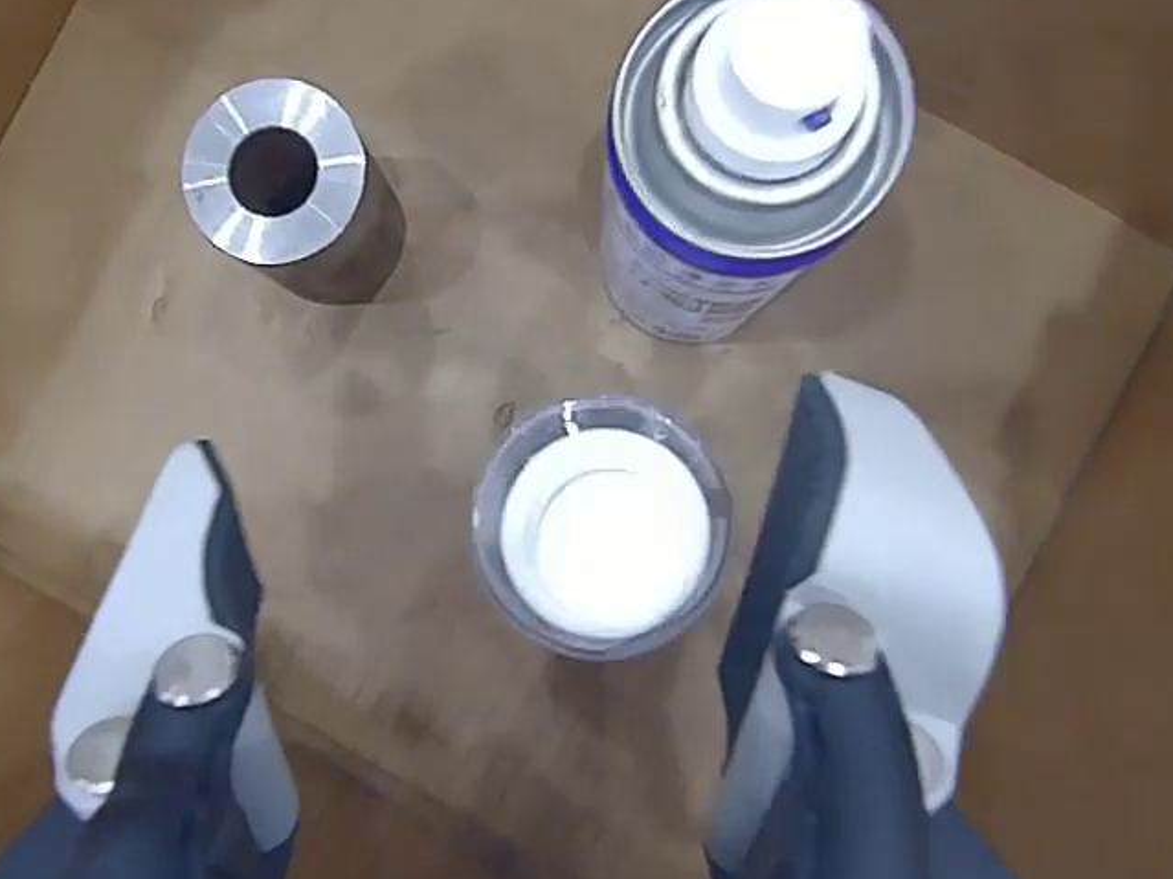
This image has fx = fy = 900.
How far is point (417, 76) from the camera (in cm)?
23.7
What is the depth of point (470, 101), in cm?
23.6
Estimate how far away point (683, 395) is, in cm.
22.9
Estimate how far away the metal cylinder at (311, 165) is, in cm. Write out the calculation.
Real span ≈ 3.7 cm
Opposite edges: (255, 267), (343, 110)
Span in the image = √((343 − 255)² + (267 − 110)²) = 180 px
Depth = focal length × real span / span in the image = 900 × 3.7 / 180 = 18.5 cm
